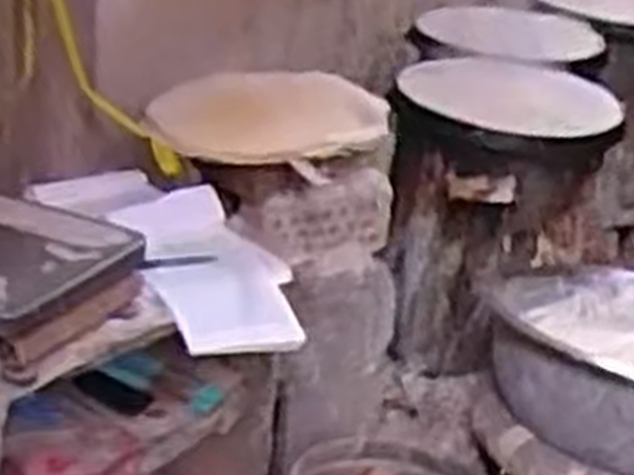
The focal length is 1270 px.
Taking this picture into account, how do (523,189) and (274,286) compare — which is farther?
(523,189)

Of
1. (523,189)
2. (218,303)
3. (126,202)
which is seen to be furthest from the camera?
(523,189)

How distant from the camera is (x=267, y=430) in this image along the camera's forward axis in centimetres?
204.7

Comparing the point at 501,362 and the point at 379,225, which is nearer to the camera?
the point at 501,362

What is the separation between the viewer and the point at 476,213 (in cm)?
216.6

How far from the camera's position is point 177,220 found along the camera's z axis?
6.118 ft

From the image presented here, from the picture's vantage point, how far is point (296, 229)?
2.015 metres

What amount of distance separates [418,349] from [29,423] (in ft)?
2.868

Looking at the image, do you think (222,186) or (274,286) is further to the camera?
(222,186)

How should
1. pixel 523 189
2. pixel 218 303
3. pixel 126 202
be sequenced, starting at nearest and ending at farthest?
pixel 218 303, pixel 126 202, pixel 523 189

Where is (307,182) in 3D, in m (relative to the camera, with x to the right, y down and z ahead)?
(-0.015, -0.083, 1.937)

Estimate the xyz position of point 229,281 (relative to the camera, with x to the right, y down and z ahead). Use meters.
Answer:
(-0.117, 0.059, 1.701)

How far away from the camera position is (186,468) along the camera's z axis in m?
2.034

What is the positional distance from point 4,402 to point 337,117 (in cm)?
73.8

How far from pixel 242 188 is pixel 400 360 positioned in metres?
0.562

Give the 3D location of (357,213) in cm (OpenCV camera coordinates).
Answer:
(6.5, -3.9, 206.0)

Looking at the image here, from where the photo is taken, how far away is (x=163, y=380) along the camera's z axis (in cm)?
194.5

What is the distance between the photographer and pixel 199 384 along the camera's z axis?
1.934m

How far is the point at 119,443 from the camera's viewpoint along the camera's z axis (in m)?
1.790

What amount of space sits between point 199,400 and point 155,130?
1.385 ft

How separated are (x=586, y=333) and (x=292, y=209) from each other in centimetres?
53.1

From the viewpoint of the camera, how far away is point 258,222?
6.598 feet

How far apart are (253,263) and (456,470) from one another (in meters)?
0.435
